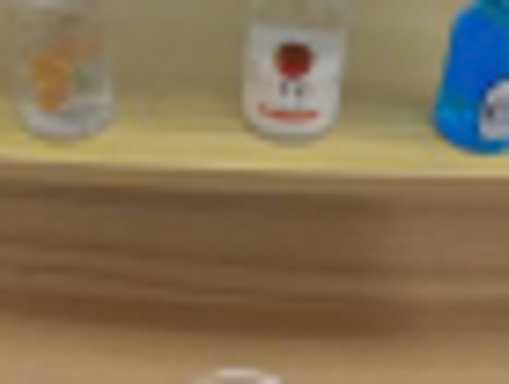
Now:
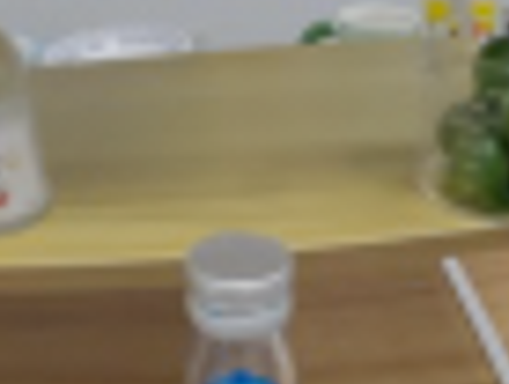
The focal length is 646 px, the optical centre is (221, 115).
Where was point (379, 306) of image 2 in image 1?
[494, 220]
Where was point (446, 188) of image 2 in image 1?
out of view
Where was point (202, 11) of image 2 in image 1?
out of view
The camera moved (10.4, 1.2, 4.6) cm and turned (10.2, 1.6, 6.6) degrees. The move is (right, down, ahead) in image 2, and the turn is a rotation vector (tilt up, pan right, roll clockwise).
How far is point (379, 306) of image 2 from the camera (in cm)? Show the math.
Same point in image 1: (494, 220)
Lens distortion: too large to triangulate
Depth by eye ~ 39.2 cm
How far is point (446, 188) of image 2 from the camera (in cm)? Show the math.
Same point in image 1: out of view, so can't triangulate
Depth by eye ~ 20.7 cm
